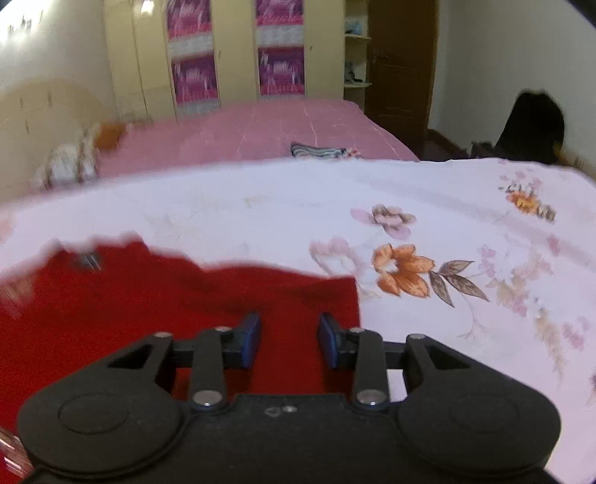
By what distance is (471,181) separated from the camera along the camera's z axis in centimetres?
30.9

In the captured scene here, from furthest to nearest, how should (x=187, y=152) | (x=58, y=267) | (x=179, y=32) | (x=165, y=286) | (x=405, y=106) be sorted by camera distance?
(x=405, y=106)
(x=179, y=32)
(x=187, y=152)
(x=58, y=267)
(x=165, y=286)

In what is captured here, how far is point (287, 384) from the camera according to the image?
12.2 centimetres

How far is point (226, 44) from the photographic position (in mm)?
1719

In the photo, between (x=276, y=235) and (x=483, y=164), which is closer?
(x=276, y=235)

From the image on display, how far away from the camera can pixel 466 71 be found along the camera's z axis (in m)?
1.86

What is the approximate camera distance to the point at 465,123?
2158mm

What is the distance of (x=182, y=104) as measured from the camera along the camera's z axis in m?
2.02

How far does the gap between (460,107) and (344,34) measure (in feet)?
4.58

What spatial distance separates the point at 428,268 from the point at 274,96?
91.47 inches

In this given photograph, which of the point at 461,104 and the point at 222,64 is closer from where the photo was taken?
the point at 222,64

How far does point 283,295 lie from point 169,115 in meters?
2.53

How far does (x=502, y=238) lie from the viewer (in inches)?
8.71

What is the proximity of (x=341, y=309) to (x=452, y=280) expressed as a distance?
105 millimetres

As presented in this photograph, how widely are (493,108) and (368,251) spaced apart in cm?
259.6

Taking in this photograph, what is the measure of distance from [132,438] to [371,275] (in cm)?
19.2

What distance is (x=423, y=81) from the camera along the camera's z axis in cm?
233.2

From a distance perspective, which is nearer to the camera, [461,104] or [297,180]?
[297,180]

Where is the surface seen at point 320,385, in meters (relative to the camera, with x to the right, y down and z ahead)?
(0.013, 0.062, 0.120)

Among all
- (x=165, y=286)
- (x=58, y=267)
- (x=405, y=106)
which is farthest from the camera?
(x=405, y=106)

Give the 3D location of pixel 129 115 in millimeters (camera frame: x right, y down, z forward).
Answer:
(-1488, -1273, 1983)

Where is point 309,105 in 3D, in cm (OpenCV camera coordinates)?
(11.1, -97.0, 161.8)

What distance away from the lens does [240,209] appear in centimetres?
28.0
